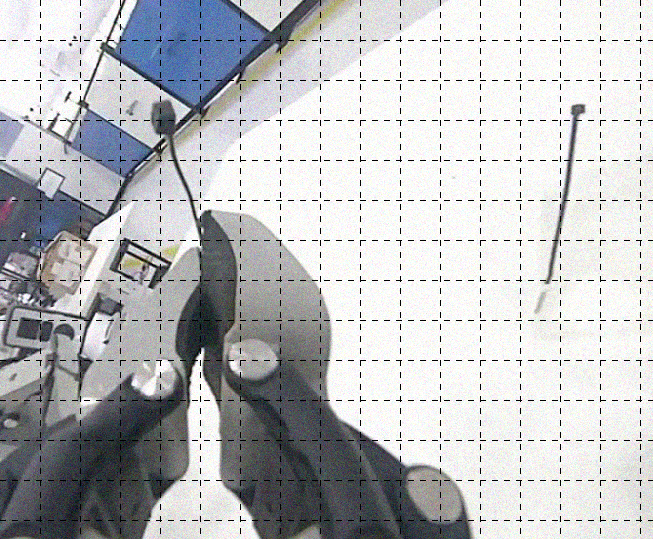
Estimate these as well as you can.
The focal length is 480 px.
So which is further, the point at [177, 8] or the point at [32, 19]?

point at [32, 19]

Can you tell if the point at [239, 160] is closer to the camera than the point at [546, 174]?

No

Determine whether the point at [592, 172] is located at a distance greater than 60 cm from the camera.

No

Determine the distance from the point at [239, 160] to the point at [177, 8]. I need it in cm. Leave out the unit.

224.8

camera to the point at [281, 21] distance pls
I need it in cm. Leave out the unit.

235.8

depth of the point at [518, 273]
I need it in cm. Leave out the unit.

28.6

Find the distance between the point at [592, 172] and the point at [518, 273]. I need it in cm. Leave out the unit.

6.5

